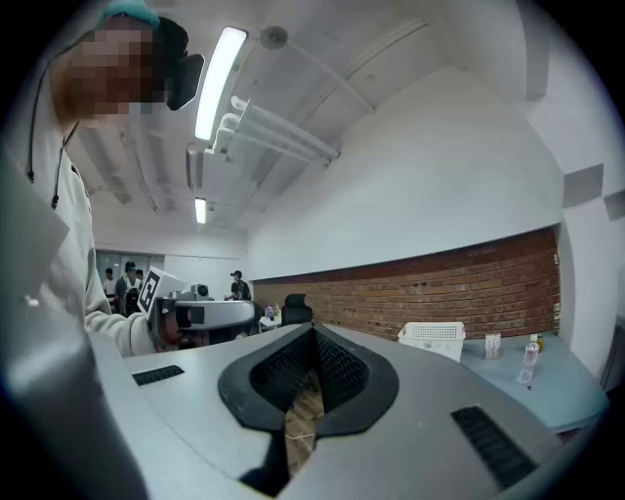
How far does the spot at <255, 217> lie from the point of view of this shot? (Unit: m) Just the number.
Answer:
3.59
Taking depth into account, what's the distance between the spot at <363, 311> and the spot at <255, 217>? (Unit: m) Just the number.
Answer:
3.31
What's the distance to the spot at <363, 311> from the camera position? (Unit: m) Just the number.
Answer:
1.37
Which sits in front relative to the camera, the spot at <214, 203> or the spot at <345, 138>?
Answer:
spot at <345, 138>
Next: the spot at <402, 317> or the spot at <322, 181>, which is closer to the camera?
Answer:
spot at <402, 317>
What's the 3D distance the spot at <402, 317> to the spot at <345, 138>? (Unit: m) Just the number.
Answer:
2.02
